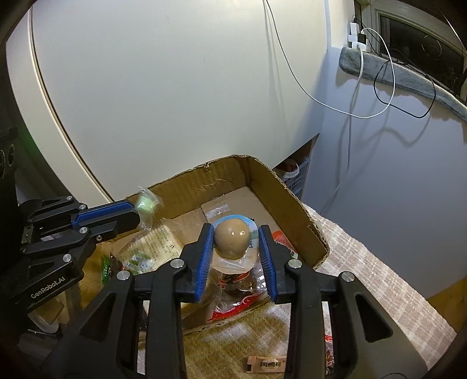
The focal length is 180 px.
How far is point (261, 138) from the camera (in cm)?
39.4
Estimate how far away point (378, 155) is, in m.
0.434
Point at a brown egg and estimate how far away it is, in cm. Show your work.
Pixel: (232, 234)
Edge pixels: (232, 218), (232, 259)
Span in pixels = 259 - 218 = 41 px
True span ≈ 2.8 cm
Distance from the camera = focal length × true span / span in pixels = 180 × 2.8 / 41 = 12.3 cm
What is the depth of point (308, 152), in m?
0.668
